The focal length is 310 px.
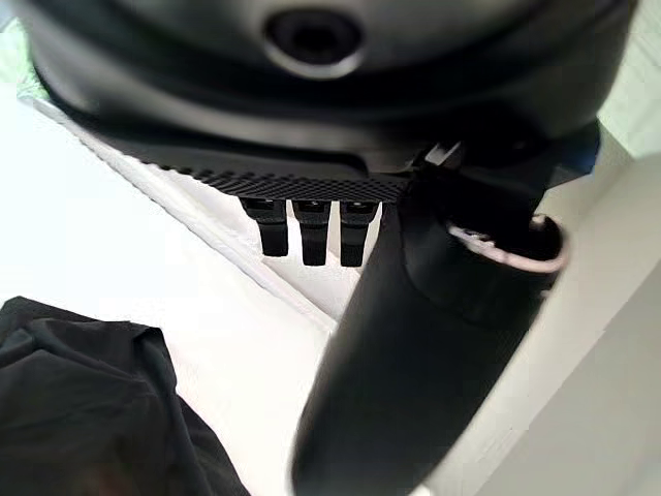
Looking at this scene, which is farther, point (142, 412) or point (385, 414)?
point (142, 412)

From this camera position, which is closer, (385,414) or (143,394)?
(385,414)

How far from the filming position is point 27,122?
0.808m

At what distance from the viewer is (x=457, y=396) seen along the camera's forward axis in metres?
0.069

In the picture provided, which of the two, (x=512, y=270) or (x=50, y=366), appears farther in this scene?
(x=50, y=366)

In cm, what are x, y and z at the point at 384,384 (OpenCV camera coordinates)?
(0.9, 2.9, 7.2)

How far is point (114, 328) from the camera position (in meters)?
0.324

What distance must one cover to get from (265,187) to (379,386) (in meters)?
0.056

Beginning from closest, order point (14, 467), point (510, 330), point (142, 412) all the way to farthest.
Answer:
1. point (510, 330)
2. point (14, 467)
3. point (142, 412)

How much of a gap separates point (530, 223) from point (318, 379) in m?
0.068

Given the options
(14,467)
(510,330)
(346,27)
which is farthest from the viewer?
(14,467)

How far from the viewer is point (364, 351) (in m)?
0.073

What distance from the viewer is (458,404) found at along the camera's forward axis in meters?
0.070

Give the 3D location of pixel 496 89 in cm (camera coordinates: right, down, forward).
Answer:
(2.3, -2.6, 4.7)

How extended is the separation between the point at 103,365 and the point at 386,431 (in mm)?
301

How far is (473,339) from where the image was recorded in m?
0.063

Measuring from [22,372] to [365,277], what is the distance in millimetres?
312

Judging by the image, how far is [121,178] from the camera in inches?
37.19

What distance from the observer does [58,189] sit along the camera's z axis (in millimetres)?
780

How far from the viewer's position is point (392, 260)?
6.5cm

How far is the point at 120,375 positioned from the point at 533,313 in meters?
0.329

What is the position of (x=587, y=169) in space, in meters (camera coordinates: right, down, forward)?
(0.045, -0.017, 0.058)

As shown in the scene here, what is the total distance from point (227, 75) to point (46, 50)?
0.083 ft
